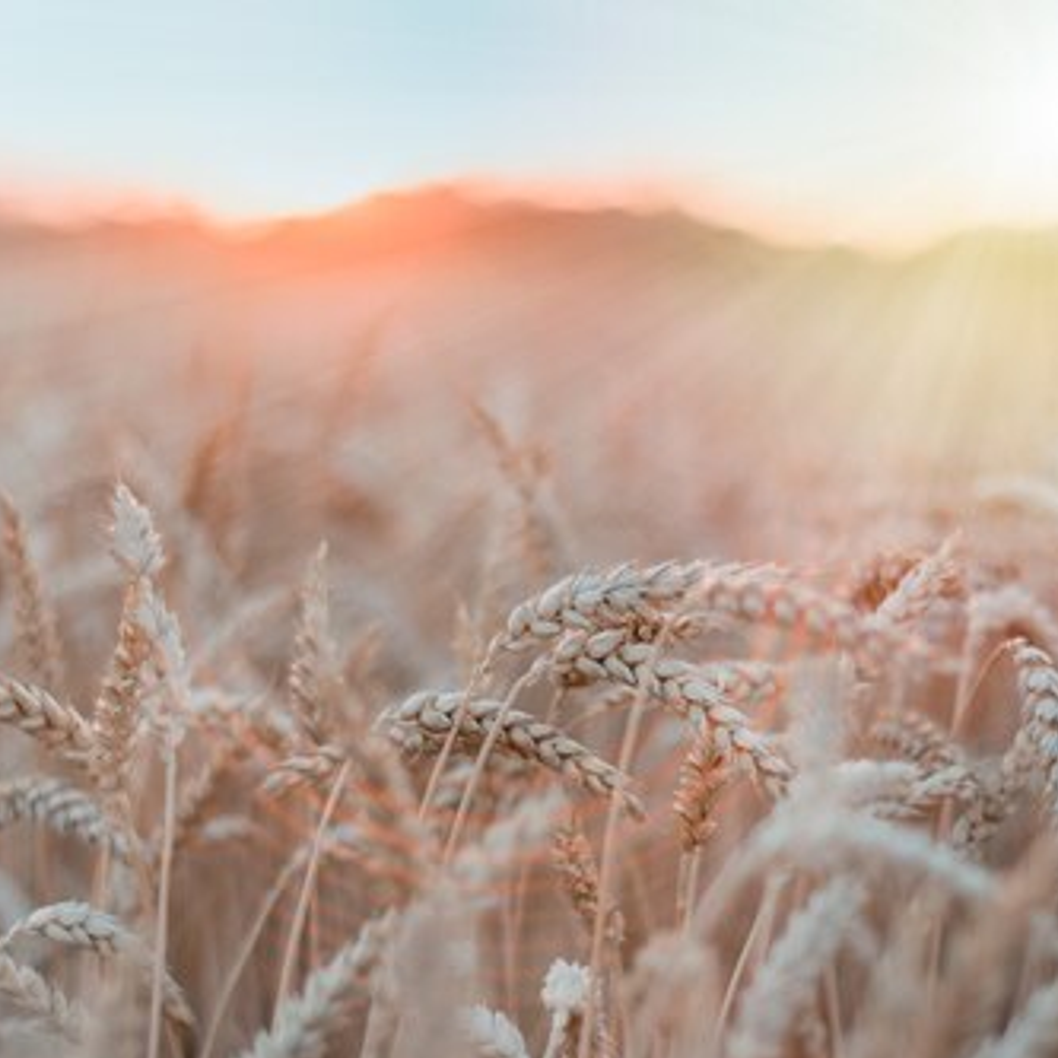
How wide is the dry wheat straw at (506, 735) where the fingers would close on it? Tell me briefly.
It measures about 1.2 centimetres.

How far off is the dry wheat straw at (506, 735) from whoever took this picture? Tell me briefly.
Estimated at 77.7 centimetres.

